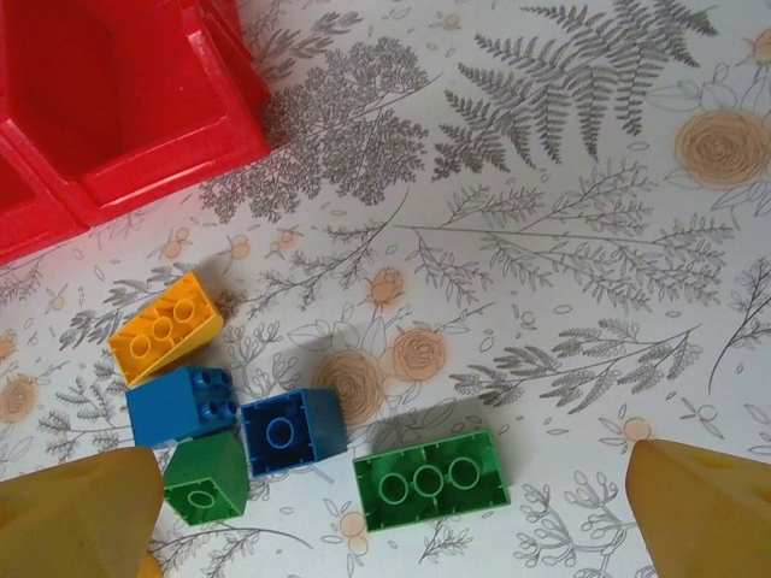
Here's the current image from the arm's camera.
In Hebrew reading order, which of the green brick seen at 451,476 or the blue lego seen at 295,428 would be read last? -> the blue lego
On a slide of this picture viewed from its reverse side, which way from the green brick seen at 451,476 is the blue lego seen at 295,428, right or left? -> right
